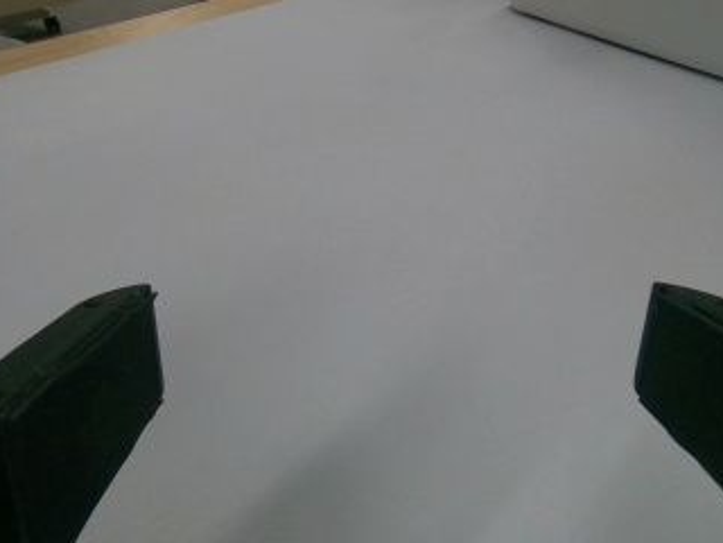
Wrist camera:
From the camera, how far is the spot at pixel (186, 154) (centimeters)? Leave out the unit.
25.5
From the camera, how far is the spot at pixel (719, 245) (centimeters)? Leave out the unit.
22.6
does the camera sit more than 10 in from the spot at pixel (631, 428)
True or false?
False.
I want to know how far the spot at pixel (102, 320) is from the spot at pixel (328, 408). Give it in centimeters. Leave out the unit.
9.8
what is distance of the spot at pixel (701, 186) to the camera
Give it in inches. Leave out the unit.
10.1
